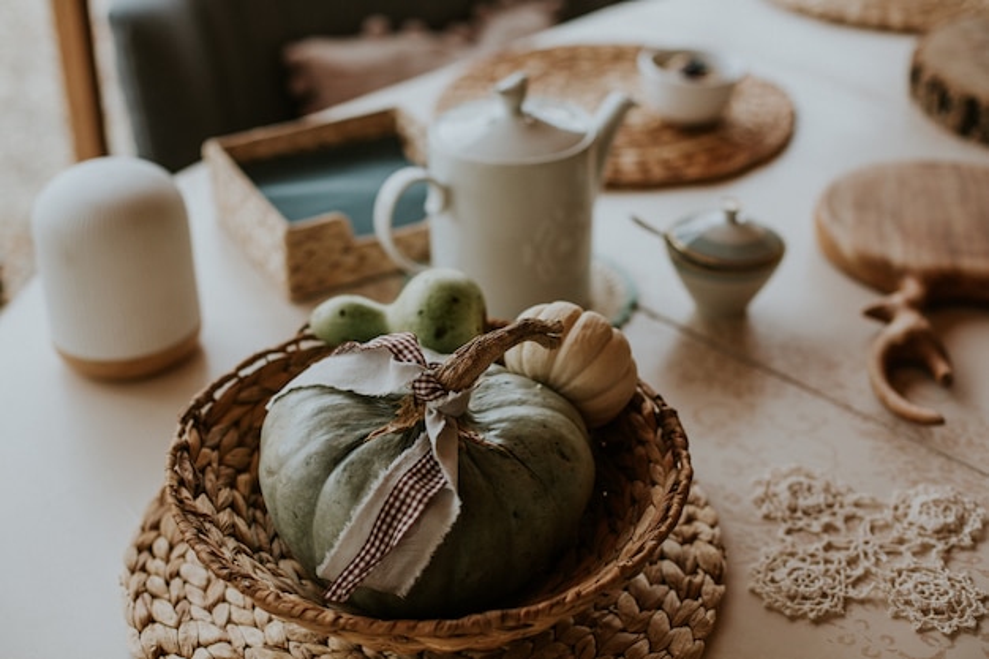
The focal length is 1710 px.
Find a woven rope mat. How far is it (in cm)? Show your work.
Location: (642, 124)
Edges: (468, 70), (781, 149)
Apparent size = sqrt((781 - 468)^2 + (149 - 70)^2) = 323 px
Real size: about 34.4 cm
Distance = focal length * real size / apparent size = 1710 * 34.4 / 323 = 182.1 cm
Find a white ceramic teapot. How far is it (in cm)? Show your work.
Location: (511, 196)
Edges: (463, 269), (615, 92)
Apparent size = sqrt((615 - 463)^2 + (269 - 92)^2) = 233 px
Real size: about 18.8 cm
Distance = focal length * real size / apparent size = 1710 * 18.8 / 233 = 138.0 cm
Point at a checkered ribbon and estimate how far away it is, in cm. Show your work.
Location: (405, 484)
Edges: (389, 591), (398, 335)
Apparent size = sqrt((398 - 389)^2 + (591 - 335)^2) = 256 px
Real size: about 15.6 cm
Distance = focal length * real size / apparent size = 1710 * 15.6 / 256 = 104.2 cm
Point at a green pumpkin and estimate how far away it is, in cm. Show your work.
Location: (493, 485)
Edges: (259, 473), (588, 498)
Apparent size = sqrt((588 - 259)^2 + (498 - 473)^2) = 330 px
Real size: about 20.7 cm
Distance = focal length * real size / apparent size = 1710 * 20.7 / 330 = 107.3 cm
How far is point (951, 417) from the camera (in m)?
1.351
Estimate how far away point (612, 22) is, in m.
2.233
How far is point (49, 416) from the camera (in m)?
1.351
